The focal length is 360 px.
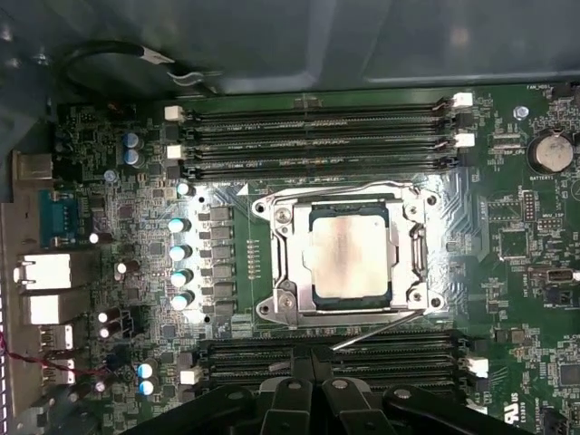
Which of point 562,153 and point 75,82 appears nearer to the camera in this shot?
point 75,82

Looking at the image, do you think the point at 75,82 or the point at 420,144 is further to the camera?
the point at 420,144

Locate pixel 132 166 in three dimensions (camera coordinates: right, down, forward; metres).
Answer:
(-0.085, -0.030, 0.197)

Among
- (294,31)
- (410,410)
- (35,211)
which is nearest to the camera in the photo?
(410,410)

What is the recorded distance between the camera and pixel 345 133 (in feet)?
0.643

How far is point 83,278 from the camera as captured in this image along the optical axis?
0.182m

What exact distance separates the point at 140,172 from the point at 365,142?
12.5 cm

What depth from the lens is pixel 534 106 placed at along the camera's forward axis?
7.77 inches

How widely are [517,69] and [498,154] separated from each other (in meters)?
0.044

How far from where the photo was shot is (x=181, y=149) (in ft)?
0.593

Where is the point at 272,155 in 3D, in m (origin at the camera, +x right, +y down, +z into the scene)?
(-0.008, -0.036, 0.197)

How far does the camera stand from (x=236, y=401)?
10.3 centimetres

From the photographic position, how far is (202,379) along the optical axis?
0.618 feet

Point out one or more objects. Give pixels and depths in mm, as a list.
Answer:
- thin silver cpu cover (419, 258): 192 mm
- green motherboard (507, 299): 197 mm

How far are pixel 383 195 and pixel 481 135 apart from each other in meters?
0.065

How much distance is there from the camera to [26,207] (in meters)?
0.177

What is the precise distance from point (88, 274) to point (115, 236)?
0.94 inches

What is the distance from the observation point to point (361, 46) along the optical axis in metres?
0.154
